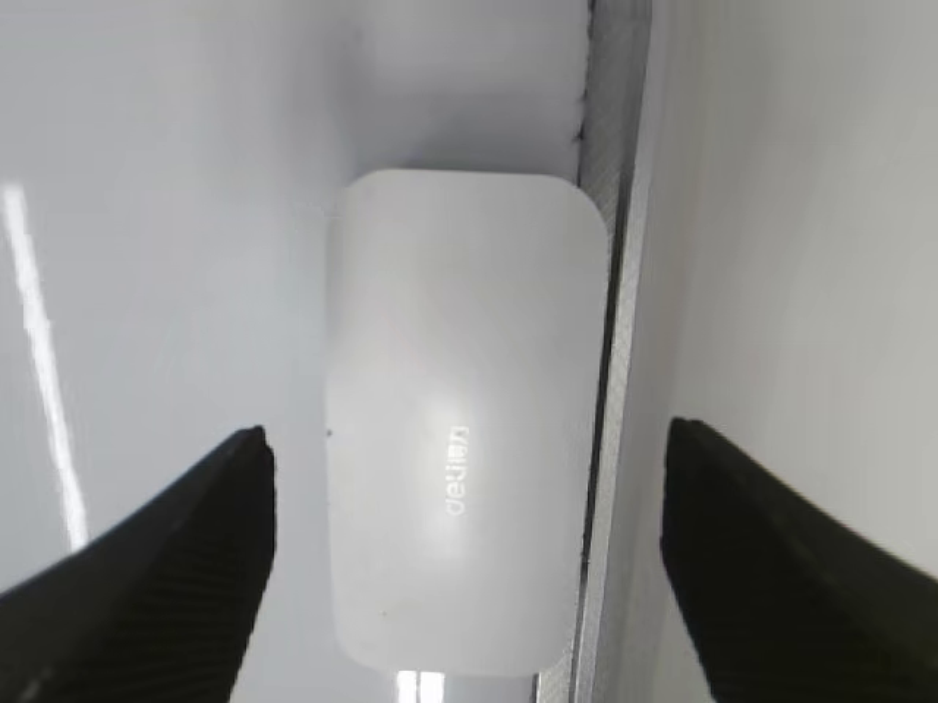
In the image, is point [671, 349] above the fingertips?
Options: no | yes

yes

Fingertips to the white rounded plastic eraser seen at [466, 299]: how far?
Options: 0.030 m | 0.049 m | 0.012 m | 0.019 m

0.049 m

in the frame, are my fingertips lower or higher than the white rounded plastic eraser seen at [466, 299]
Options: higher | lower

lower

